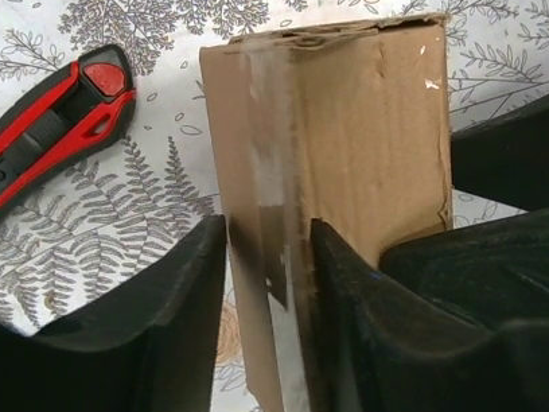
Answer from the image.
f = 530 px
What margin of depth does point (338, 229) have over point (132, 321)?
A) 35 mm B) 156 mm C) 74 mm D) 17 mm
C)

What's the as-the-crow-flies distance from point (463, 119) to point (483, 201)?
A) 263 mm B) 80 mm C) 44 mm D) 145 mm
C)

Give me the range from the camera to point (24, 202).
A) 1084 mm B) 2230 mm C) 256 mm D) 527 mm
C)

Looking at this photo, what's the depth of point (483, 201)?
A) 267 mm B) 181 mm
A)

